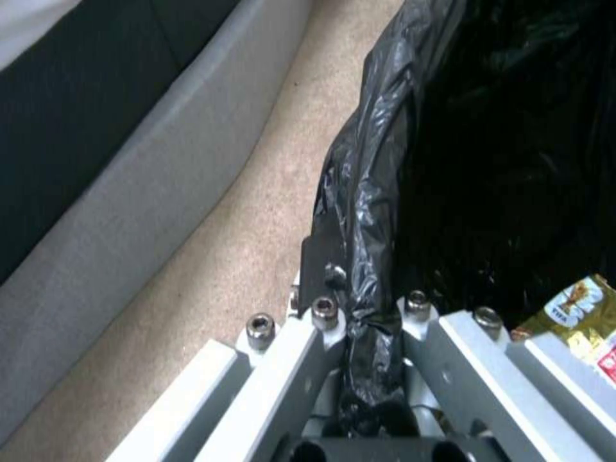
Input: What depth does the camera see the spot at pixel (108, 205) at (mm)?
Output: 453 mm.
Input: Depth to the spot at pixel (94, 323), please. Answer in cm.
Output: 51.4 cm.
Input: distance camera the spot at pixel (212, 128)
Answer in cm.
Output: 56.0 cm.
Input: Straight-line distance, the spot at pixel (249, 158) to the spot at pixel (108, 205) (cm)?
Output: 29.2 cm.
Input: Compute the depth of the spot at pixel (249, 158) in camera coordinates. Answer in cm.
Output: 67.5 cm.
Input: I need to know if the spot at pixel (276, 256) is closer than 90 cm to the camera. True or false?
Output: True.
